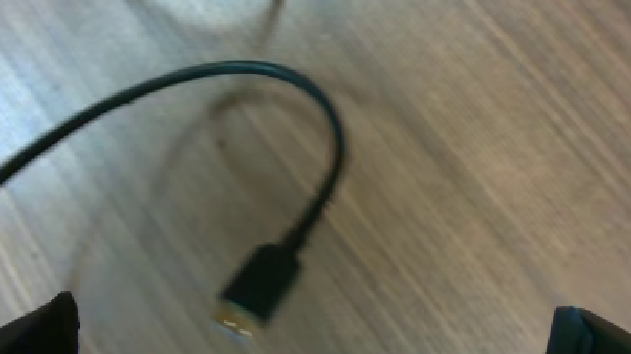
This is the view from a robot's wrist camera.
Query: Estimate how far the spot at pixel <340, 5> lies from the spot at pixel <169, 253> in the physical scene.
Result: I'd say 138 mm.
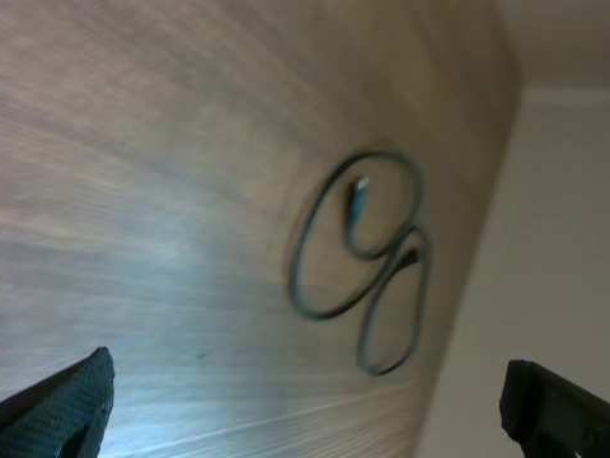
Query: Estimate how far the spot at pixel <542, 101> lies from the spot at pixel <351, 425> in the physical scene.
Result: I'd say 568 mm.
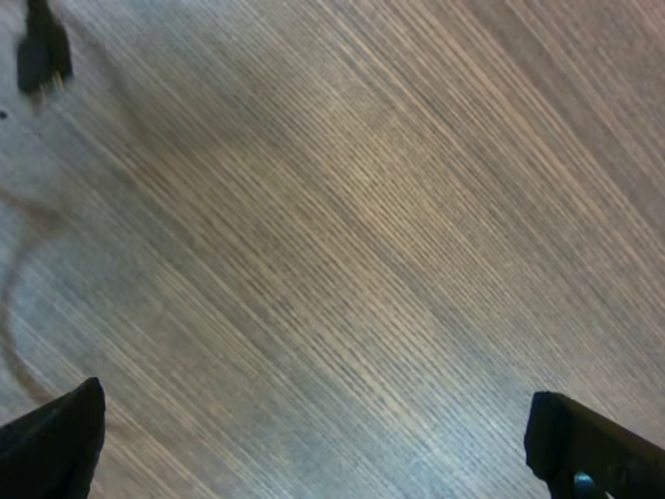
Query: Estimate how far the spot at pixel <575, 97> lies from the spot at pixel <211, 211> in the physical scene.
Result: I'd say 167 mm.
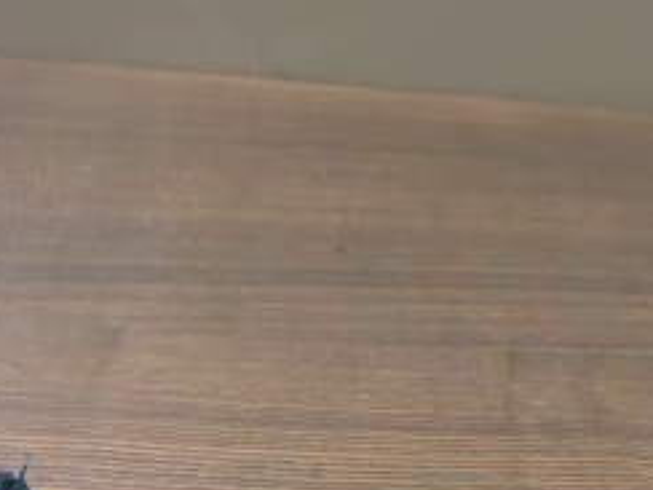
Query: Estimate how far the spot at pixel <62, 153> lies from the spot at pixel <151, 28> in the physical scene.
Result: I'd say 142 mm.
